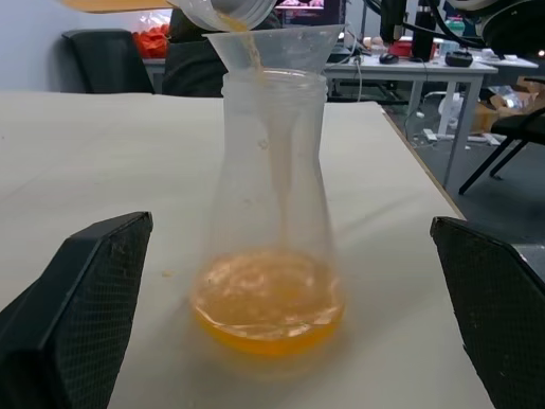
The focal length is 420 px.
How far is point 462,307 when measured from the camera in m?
0.089

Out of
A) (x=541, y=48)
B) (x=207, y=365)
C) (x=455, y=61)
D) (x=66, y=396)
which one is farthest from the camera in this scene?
(x=455, y=61)

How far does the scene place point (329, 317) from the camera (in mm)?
223

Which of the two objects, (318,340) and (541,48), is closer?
(318,340)

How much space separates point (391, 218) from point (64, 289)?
1.024 ft

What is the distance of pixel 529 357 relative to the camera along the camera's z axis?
6.7cm

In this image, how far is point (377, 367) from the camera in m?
0.205

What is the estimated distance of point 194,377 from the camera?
195 millimetres

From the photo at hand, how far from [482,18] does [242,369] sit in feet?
1.009

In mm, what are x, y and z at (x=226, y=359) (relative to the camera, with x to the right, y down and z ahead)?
(-23, 77, 205)

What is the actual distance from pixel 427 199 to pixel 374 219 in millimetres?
69

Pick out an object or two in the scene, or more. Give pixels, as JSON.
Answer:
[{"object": "funnel", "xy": [274, 43]}, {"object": "bottle", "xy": [270, 190]}]

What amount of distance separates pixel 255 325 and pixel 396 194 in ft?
0.751

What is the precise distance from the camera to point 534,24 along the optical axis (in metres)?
0.311

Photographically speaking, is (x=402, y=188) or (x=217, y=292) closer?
(x=217, y=292)

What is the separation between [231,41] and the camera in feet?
0.513

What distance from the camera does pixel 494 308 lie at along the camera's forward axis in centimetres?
7.6

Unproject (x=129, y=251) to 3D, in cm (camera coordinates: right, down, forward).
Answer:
(-2.9, 1.0, 8.3)
